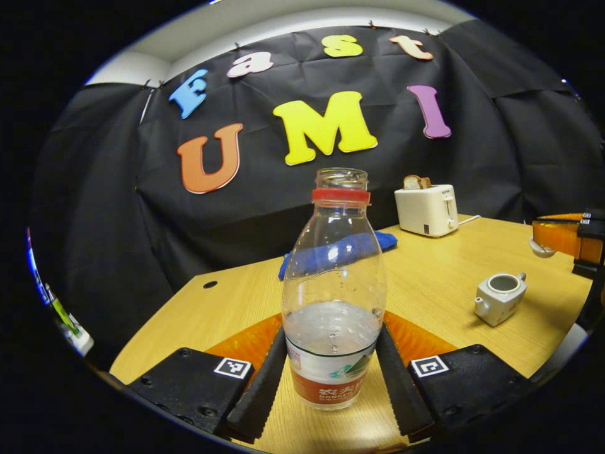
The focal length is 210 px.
| pixel (229, 94) camera depth | 66.0 cm. |
| Euclidean pixel (494, 195)–pixel (372, 218) | 54.8 cm. |
| line length pixel (189, 244) to pixel (487, 263) | 98.3 cm. |
| more distant of pixel (487, 263) / pixel (372, 218) | Pixel (372, 218). |
| line length pixel (460, 145) to pixel (198, 160) | 104.5 cm. |
| camera-to-pixel (198, 160) distance | 69.2 cm. |
| lens-to-pixel (189, 244) distance | 74.7 cm. |
